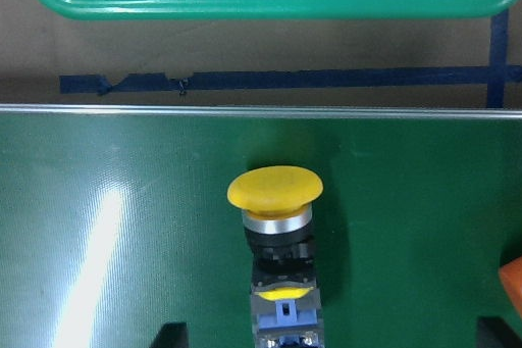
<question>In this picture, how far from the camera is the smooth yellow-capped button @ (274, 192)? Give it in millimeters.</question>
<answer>~197 mm</answer>
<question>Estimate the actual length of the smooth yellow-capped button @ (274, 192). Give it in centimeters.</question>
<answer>~4.0 cm</answer>
